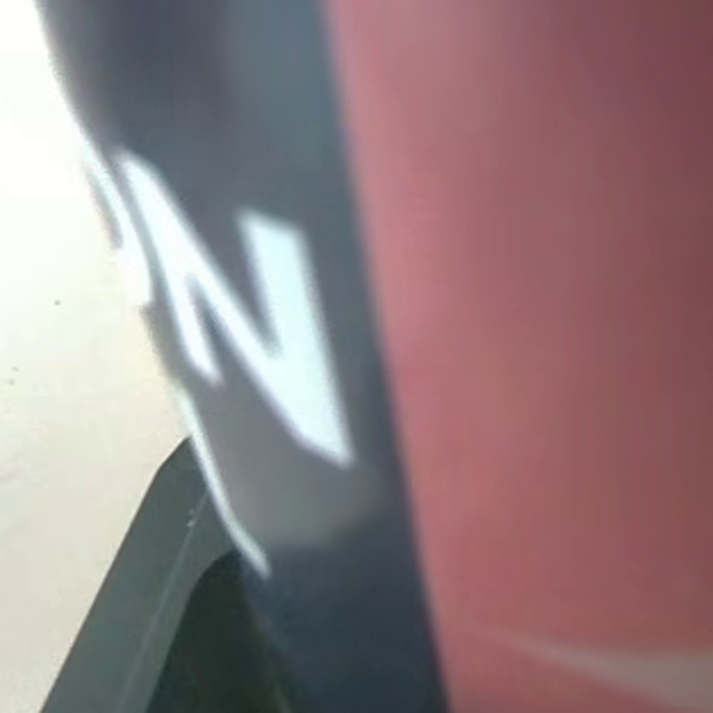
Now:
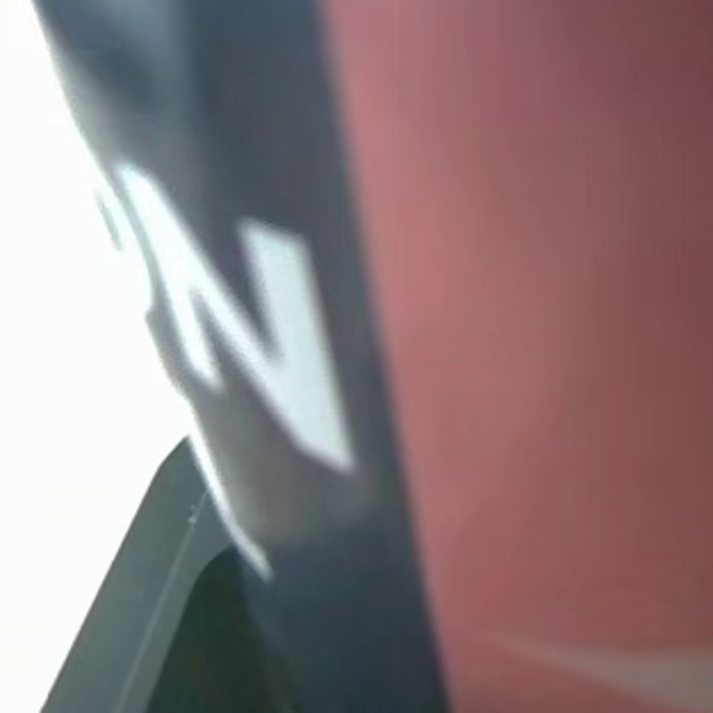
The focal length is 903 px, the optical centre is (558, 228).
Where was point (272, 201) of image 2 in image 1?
moved
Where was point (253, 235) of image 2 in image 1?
moved
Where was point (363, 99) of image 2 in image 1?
moved
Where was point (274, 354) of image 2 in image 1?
moved
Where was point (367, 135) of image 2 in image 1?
moved
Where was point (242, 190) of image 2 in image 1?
moved
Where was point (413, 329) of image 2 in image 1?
moved
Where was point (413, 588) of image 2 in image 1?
on the gripper
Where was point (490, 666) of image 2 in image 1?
moved
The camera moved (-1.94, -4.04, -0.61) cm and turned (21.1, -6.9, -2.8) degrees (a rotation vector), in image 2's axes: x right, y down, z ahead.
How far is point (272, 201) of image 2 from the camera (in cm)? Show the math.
Same point in image 1: it moved, so can't triangulate
Estimated depth ≈ 5.3 cm
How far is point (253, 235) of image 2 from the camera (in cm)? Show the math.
Same point in image 1: it moved, so can't triangulate
Estimated depth ≈ 5.5 cm
